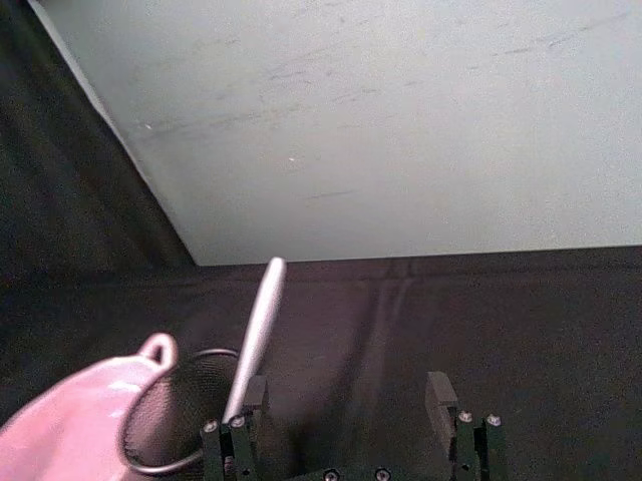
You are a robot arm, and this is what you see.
Measured from the camera, the spot at pixel <451, 209> is 0.759 m away.
In camera coordinates, the spot at pixel <522, 195> has a depth of 0.697 m.
The nearer to the camera, of the spot at pixel <267, 282> and the spot at pixel <543, 133>, is the spot at pixel <267, 282>.
Weighing the spot at pixel <109, 434> against the spot at pixel <187, 104> for camera distance, the nearer is the spot at pixel <109, 434>.
